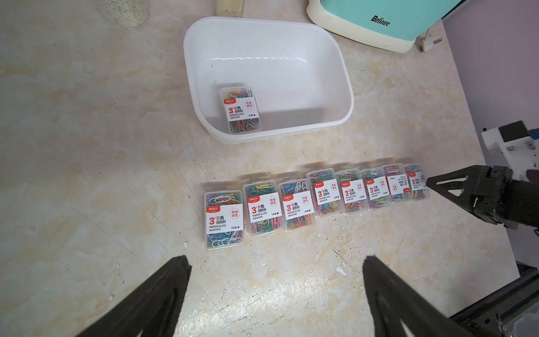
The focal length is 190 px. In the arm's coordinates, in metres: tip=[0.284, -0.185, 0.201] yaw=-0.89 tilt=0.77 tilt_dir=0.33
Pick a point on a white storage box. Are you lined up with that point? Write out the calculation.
White storage box: pixel (343, 88)
Spot straight below the gripper: (232, 234)
Offset right in the image ≈ 0.168 m
Offset up in the image ≈ 0.211 m
Image right, in the arm's axes = (cos(yaw), sin(yaw)) = (cos(-0.89), sin(-0.89)) = (0.629, -0.777)
Image up, in the arm's axes = (-sin(yaw), cos(yaw)) = (0.777, 0.629)
Move = offset right × image right + offset up × image up = 0.168 × (0.629, -0.777) + 0.211 × (0.777, 0.629) = (0.270, 0.002) m
Goal = tip + move = (0.284, -0.185) + (0.270, 0.002) = (0.554, -0.183) m
Length of the move = √(0.270² + 0.002²) = 0.270 m
Lined up (within 0.02 m)? 0.270 ≥ 0.02, so no
